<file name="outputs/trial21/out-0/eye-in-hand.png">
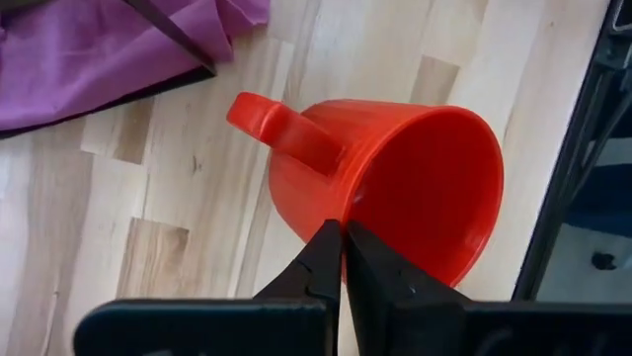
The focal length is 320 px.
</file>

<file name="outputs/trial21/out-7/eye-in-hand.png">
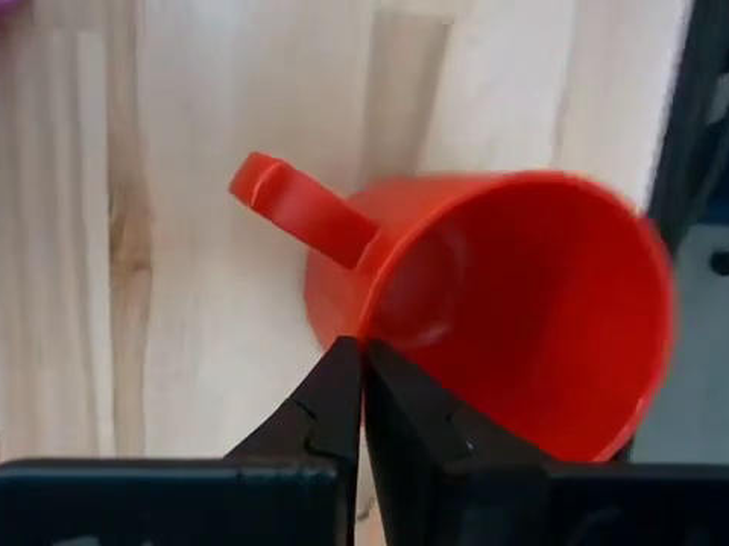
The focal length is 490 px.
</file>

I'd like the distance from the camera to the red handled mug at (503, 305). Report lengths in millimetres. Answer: Approx. 179 millimetres.
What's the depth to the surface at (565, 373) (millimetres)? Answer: Approx. 155 millimetres.
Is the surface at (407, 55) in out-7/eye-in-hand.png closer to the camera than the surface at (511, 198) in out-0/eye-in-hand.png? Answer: Yep.
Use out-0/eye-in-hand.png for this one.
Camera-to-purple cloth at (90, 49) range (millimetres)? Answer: Approx. 210 millimetres.
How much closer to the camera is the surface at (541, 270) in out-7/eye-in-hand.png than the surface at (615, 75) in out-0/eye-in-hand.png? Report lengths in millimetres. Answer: 79 millimetres.
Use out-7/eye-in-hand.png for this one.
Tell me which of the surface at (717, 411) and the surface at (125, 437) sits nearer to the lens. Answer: The surface at (125, 437).
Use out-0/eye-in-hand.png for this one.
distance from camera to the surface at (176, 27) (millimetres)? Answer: Approx. 156 millimetres.
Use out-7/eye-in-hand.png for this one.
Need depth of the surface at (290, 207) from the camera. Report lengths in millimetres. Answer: Approx. 114 millimetres.
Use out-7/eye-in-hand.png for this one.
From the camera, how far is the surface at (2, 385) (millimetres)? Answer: Approx. 175 millimetres.
